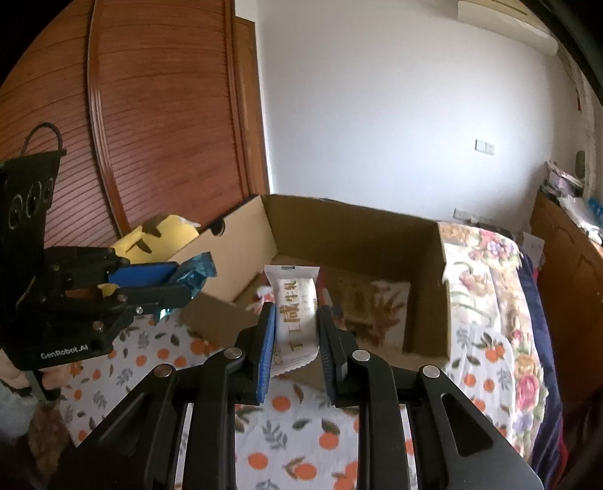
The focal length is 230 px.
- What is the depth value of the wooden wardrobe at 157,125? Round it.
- 67 cm
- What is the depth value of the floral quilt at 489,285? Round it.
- 66 cm
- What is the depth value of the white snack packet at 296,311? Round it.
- 11 cm
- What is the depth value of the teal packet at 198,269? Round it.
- 14 cm
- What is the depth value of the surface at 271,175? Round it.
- 231 cm
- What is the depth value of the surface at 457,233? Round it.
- 93 cm
